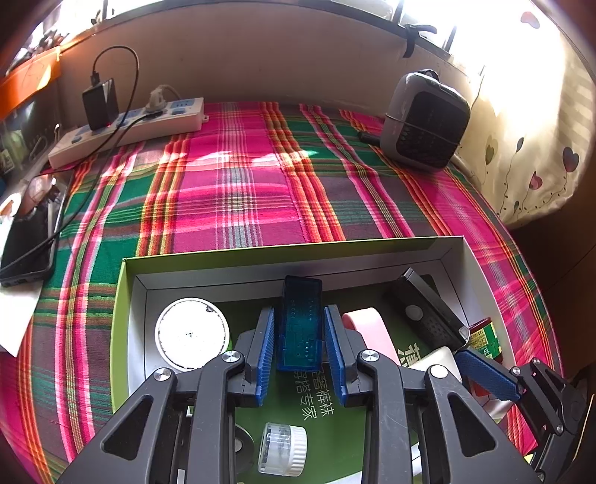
[request] Give me the depth of the grey heater at <427, 123>. Use centimetres. No need to be exact.
[reply] 22 centimetres
[request] Relative to the camera, is the shallow green-lined box at <298, 248> nearer than the small white-capped vial at <283, 447>? Yes or no?
[reply] No
[request] Would you say the power strip at <130, 127> sits under 10 centimetres away from the camera? Yes or no?
[reply] No
[request] Which is nearer to the camera, would you say: the white disc at <192, 331> or the translucent blue case at <301, 324>?
[reply] The white disc
[request] what depth is the point at <175, 186> at
Use centimetres. No need to be exact.
[reply] 18 centimetres
